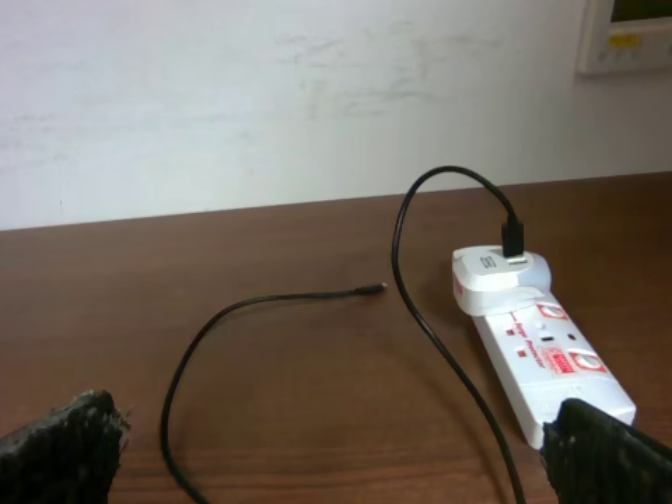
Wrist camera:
point 203,340 further from lens than point 198,69
Reply YES or NO.
NO.
Note to self: check how much farther point 45,178 is from the camera than point 317,324. Give it in mm.
Around 202 millimeters.
Is point 178,389 at less than 100 millimeters from the camera? Reply YES or NO.
NO.
Depth-wise, which is further back, point 185,388 or point 167,279?
Point 167,279.
